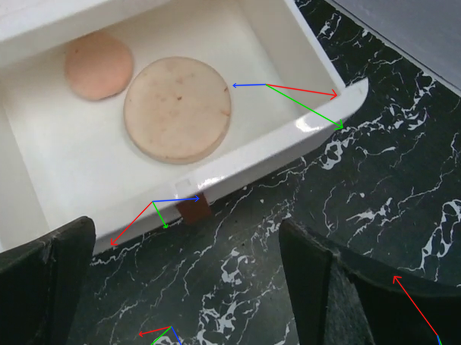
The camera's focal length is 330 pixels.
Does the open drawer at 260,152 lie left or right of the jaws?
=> right
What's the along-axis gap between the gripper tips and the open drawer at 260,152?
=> ~2.5 in
